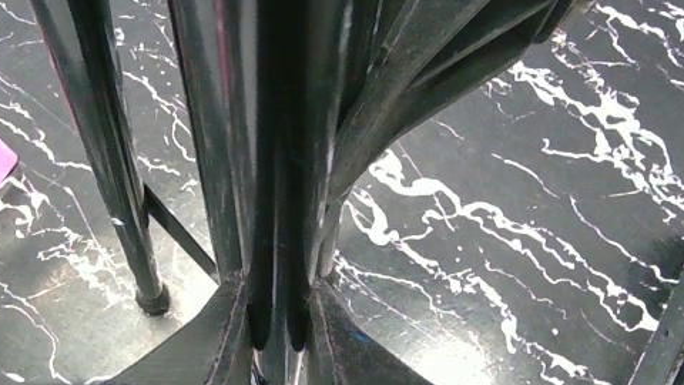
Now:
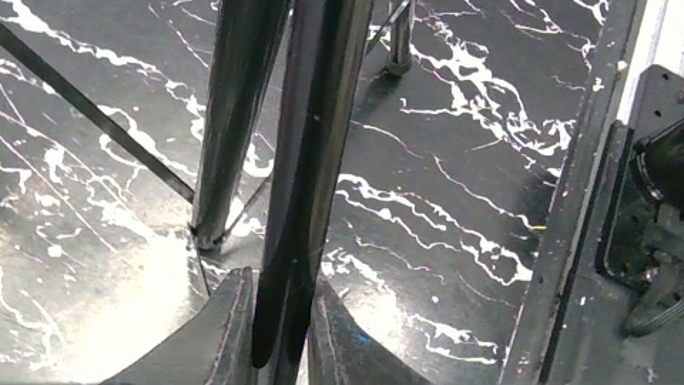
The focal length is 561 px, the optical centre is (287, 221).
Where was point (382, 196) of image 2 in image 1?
[515, 227]
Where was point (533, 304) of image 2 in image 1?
[655, 355]
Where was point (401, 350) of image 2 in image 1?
[514, 372]
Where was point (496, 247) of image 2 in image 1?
[623, 293]
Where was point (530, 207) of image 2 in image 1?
[664, 260]
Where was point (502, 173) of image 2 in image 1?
[638, 222]
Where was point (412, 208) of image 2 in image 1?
[543, 244]
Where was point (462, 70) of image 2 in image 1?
[609, 119]
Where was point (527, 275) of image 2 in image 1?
[653, 325]
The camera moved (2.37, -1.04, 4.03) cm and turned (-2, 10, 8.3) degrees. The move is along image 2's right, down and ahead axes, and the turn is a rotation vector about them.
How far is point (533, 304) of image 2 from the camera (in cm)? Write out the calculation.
In image 1: (655, 355)
Lens distortion: small
Without the rotation = (655, 355) rotated by (2, -10, -8.3) degrees = (539, 281)
Disparity in y = 281 - 304 = -23 px
Pixels from centre = 281 - 221 = 60 px
Depth = (focal length · move down - pixels from centre · move ahead) / disparity = (561 · (-1.04) - 60 · 4.03) / (-23) = (-583.44 - 241.8) / (-23) = -825.24 / (-23) = 35.9 cm
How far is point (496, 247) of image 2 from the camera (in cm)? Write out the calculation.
In image 1: (623, 293)
Lens distortion: small
Without the rotation = (623, 293) rotated by (2, -10, -8.3) degrees = (506, 230)
Disparity in y = 230 - 247 = -17 px
Pixels from centre = 230 - 221 = 9 px
Depth = (focal length · move down - pixels from centre · move ahead) / disparity = (561 · (-1.04) - 9 · 4.03) / (-17) = (-583.44 - 36.27) / (-17) = -619.71 / (-17) = 36.5 cm
